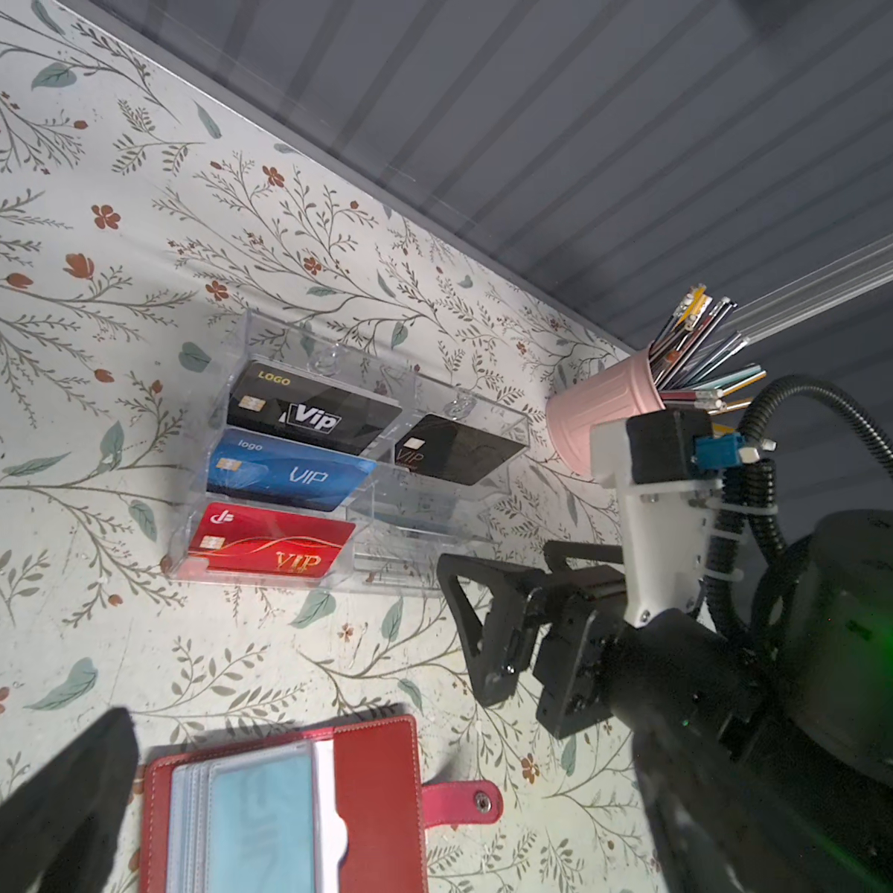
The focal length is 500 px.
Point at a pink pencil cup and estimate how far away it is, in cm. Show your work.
Position in the image: (612, 395)
Opposite edges: (553, 444), (656, 391)
Apparent size = √((656 - 553)² + (444 - 391)²) = 116 px
Physical size ≈ 10.8 cm
Distance = focal length × physical size / apparent size = 500 × 10.8 / 116 = 46.6 cm
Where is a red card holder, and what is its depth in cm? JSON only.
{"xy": [374, 749], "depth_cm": 29.8}
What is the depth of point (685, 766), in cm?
7.9
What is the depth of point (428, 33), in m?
0.401
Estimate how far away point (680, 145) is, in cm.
48.6
